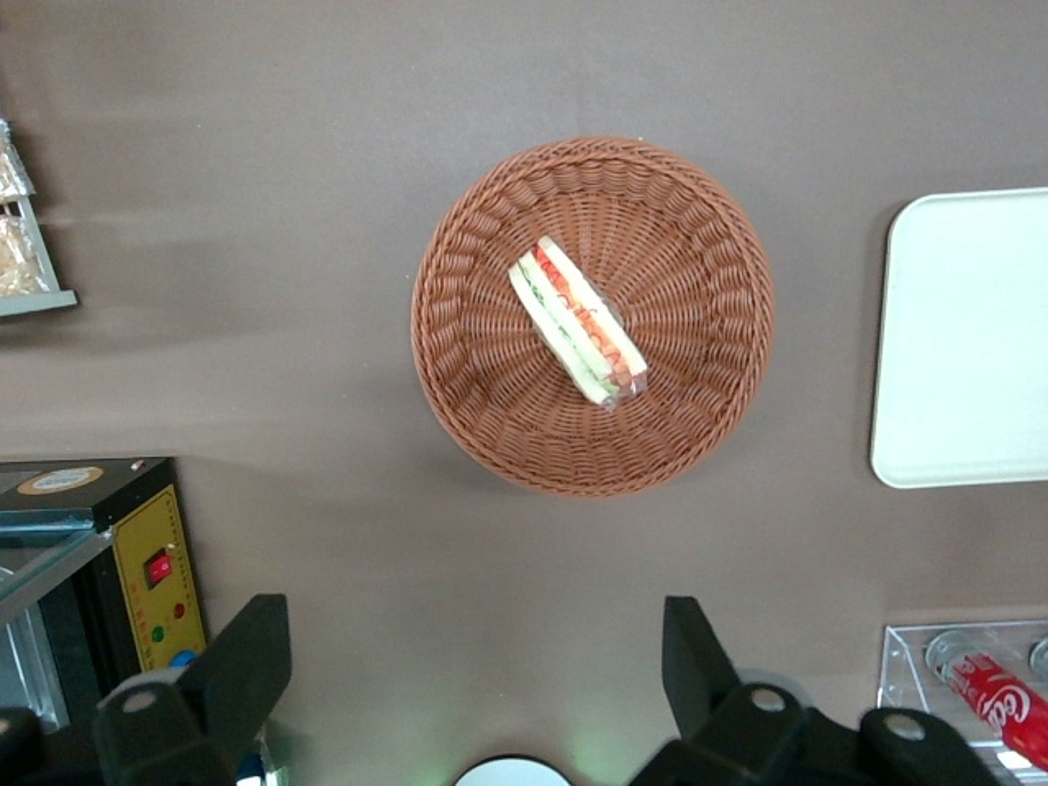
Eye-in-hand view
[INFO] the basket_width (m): 0.291
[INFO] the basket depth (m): 0.571
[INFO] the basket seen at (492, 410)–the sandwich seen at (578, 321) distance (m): 0.135
